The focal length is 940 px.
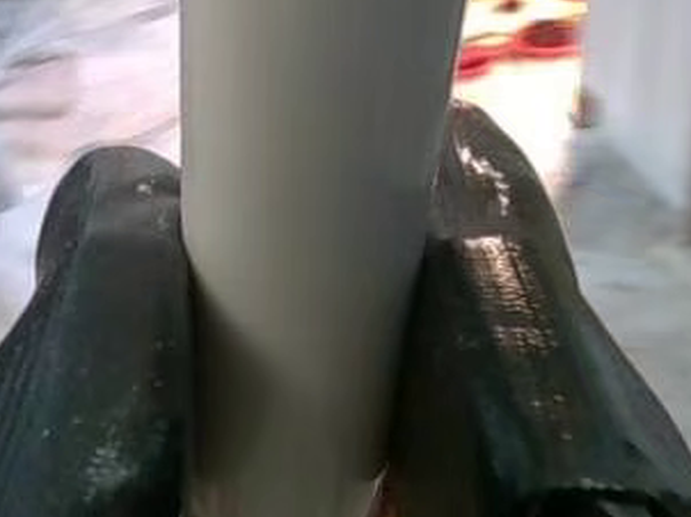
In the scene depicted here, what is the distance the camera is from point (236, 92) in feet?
0.21

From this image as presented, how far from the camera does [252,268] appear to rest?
0.07m

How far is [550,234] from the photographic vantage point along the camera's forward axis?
81 millimetres

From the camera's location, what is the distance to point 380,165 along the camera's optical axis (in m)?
0.07

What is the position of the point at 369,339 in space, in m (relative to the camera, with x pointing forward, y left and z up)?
(0.077, -0.002, -0.006)

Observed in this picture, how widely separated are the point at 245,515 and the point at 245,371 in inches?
0.71

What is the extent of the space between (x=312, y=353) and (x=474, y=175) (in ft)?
0.07

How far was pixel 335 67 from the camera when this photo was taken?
6.2 centimetres

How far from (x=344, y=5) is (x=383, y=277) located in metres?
0.02

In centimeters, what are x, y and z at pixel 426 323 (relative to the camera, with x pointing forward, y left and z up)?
(7.5, -0.6, -0.5)

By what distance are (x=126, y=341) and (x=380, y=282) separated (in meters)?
0.02

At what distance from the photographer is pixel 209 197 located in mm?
70

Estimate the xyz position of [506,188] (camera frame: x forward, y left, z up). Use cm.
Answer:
(8.4, -1.4, 0.6)

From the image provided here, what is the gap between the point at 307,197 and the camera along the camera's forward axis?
0.07 metres

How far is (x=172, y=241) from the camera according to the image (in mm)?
74

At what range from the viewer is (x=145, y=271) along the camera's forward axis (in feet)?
0.23

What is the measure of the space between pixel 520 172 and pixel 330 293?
0.03 m
